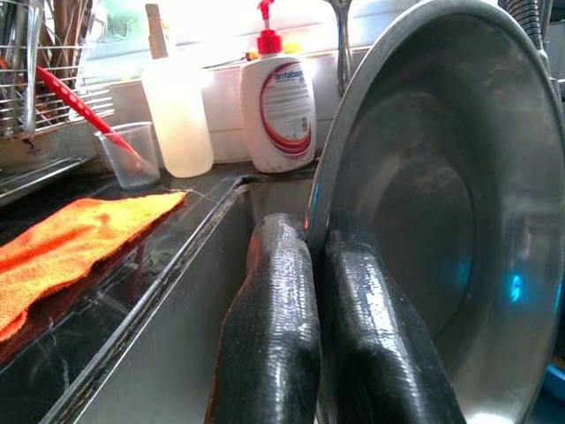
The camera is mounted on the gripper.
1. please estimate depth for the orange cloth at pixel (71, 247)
296 mm
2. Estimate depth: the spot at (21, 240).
317 mm
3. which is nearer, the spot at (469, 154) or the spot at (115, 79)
the spot at (469, 154)
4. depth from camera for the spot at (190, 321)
273 mm
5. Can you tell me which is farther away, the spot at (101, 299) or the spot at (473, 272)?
the spot at (101, 299)
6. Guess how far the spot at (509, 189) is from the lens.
185 mm
